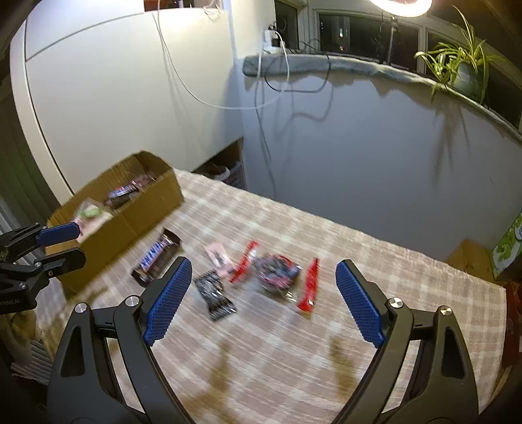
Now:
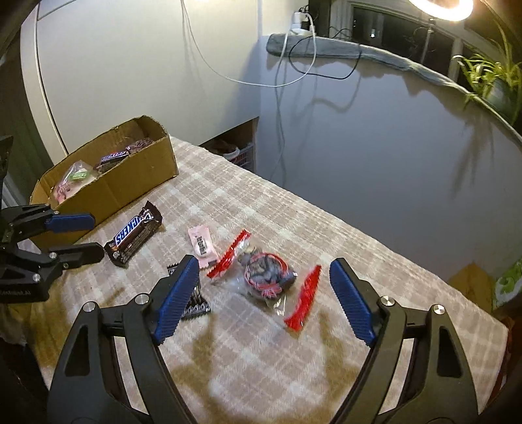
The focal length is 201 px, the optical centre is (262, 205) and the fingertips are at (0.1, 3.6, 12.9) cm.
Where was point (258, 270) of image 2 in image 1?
[270, 269]
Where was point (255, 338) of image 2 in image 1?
[276, 325]
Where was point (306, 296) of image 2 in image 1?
[311, 283]
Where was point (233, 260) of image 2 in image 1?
[248, 266]
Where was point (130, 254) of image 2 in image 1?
[156, 275]
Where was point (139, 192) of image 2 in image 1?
[152, 222]
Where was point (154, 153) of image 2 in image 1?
[163, 186]
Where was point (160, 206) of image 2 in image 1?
[176, 232]
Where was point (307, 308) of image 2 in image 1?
[313, 293]
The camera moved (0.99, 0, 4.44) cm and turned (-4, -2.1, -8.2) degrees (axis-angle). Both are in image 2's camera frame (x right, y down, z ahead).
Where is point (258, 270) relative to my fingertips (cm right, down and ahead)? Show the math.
In image 1: (270, 269)
Lens distortion: small
Corrected for the turn = (270, 269) rotated by (4, 2.1, 8.2) degrees = (269, 255)
Shift in y = 255 − 270 = -15 px
Pixels from centre = 255 − 205 = 50 px
Depth = (focal length × move down − pixels from centre × move ahead) / shift = (201 × 0 − 50 × 4.44) / (-15) = (0 − 222) / (-15) = -222 / (-15) = 14.8 cm
Right of the camera ≈ -0.3 cm
Down from the camera ≈ 5.0 cm
Offset = (right, down, depth) − fingertips = (-0.3, 5.0, 14.8) − (0.1, 3.6, 12.9) = (-0.4, 1.4, 1.9) cm
Between the fingers? maybe
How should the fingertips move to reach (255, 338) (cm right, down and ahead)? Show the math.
In image 1: (276, 325)
Lens distortion: too large to triangulate
Depth by eye ≈ 13.4 cm
Right of the camera ≈ -0.5 cm
Down from the camera ≈ 10.5 cm
Offset = (right, down, depth) − fingertips = (-0.5, 10.5, 13.4) − (0.1, 3.6, 12.9) = (-0.6, 6.9, 0.5) cm
Between the fingers? no
